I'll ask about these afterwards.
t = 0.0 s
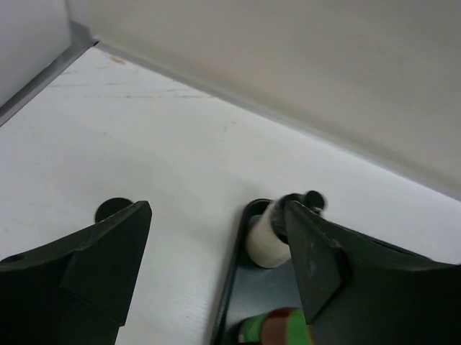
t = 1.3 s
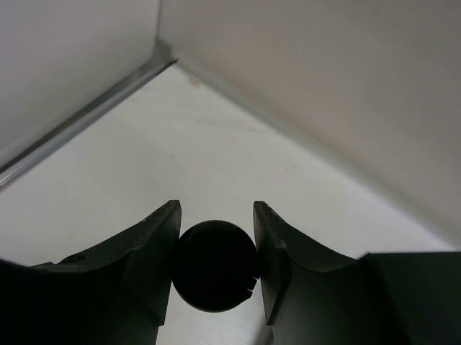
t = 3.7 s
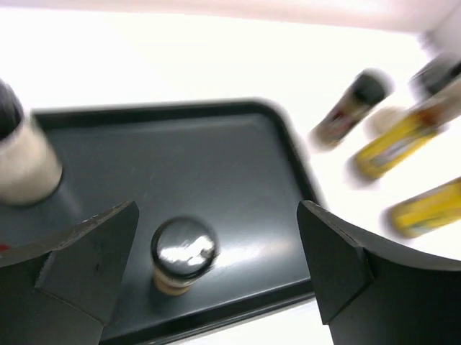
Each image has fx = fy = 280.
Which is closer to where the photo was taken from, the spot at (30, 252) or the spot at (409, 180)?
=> spot at (30, 252)
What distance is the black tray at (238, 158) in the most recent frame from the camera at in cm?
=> 34.0
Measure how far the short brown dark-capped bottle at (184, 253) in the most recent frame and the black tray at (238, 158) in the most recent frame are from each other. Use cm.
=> 18.3
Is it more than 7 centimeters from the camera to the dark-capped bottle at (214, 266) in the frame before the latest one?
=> yep
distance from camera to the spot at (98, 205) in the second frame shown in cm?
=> 36.7
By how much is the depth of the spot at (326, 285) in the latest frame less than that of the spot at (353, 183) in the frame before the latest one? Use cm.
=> 42.0
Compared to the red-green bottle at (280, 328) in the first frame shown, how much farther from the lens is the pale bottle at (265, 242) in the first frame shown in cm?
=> 10.0
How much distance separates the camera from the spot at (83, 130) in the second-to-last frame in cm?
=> 41.6
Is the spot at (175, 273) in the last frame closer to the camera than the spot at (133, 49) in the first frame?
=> yep
